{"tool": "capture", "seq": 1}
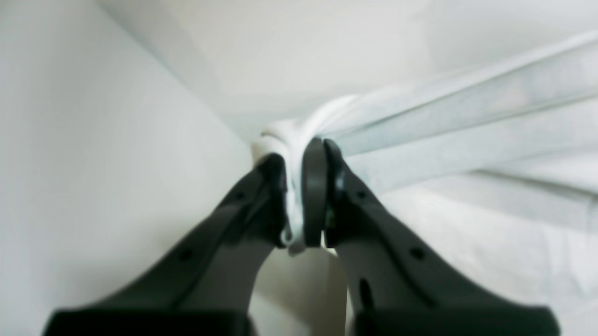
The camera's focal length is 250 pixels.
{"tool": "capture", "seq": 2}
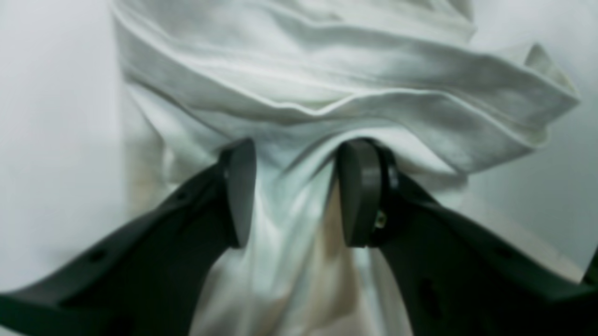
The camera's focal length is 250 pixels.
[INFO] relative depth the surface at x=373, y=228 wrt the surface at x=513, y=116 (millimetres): -29
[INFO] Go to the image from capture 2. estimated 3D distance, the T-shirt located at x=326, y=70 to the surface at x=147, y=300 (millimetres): 107
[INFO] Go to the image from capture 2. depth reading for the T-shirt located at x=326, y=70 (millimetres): 116
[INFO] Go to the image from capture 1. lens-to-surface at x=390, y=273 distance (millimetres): 62
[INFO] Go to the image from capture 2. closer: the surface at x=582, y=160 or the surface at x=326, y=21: surface at x=326, y=21
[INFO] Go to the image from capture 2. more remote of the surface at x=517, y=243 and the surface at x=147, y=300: surface at x=517, y=243
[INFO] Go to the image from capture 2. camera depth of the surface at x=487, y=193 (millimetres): 147
